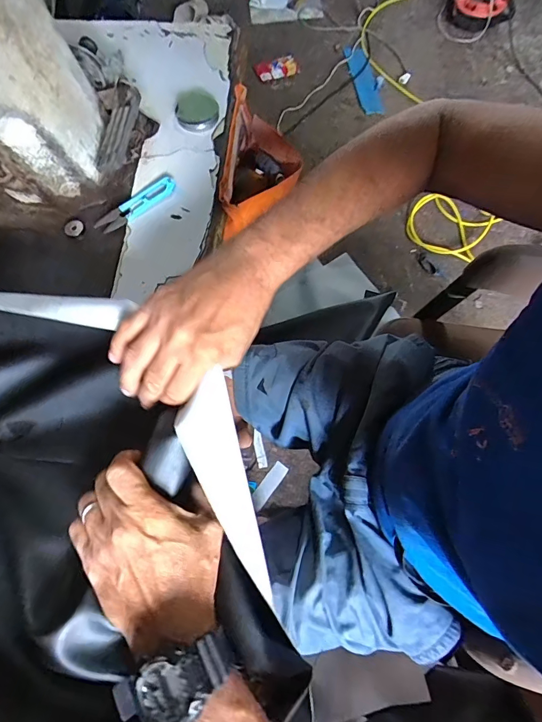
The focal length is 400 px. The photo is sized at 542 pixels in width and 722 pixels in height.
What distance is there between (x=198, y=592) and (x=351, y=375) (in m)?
0.34

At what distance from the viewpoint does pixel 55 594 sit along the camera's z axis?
0.34 metres

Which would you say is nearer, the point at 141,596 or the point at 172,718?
the point at 172,718

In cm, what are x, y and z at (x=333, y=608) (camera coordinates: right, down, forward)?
(7.7, 30.7, 49.7)

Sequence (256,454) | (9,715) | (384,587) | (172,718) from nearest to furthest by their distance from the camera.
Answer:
(172,718) → (9,715) → (384,587) → (256,454)

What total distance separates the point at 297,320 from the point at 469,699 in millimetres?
944

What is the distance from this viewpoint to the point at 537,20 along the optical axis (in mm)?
1597

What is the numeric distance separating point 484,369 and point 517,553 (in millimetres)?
152

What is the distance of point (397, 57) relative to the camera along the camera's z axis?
61.34 inches

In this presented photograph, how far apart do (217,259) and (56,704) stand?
364 mm

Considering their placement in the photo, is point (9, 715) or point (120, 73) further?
point (120, 73)

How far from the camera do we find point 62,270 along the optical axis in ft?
1.49

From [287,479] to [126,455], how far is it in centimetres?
82.0

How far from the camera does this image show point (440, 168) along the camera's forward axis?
35.0 centimetres

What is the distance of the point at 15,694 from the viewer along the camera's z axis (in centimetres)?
29.8

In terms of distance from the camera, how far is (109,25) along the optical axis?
0.58 meters

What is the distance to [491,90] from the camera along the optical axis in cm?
149.4

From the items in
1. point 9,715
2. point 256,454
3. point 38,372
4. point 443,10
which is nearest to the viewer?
point 9,715

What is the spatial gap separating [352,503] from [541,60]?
1935 millimetres

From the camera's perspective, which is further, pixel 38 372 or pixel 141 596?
pixel 38 372

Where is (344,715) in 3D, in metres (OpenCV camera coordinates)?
(0.147, 0.705, 0.797)

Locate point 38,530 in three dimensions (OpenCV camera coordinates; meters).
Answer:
(-0.204, 0.148, 0.350)

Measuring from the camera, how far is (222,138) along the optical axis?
503 millimetres
